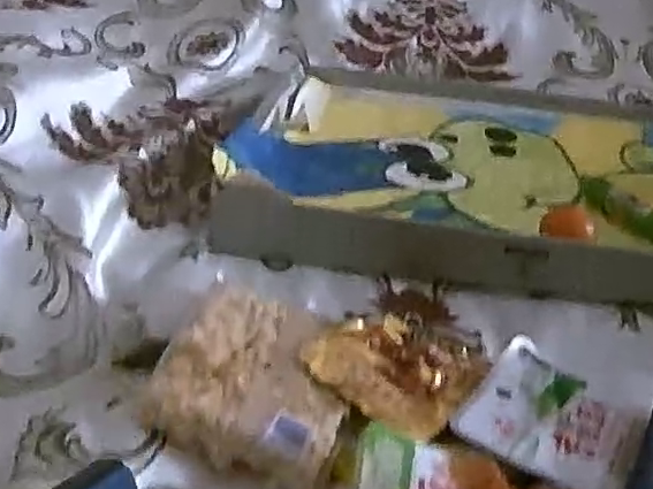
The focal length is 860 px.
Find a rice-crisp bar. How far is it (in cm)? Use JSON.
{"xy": [248, 386], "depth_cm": 31.2}
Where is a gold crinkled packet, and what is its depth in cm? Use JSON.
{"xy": [397, 368], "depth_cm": 35.1}
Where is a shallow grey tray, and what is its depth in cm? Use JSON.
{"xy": [518, 259], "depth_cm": 43.6}
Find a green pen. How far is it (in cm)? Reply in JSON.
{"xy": [639, 219], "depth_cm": 51.6}
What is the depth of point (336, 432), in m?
0.31
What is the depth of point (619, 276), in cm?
44.0
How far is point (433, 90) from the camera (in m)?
0.65
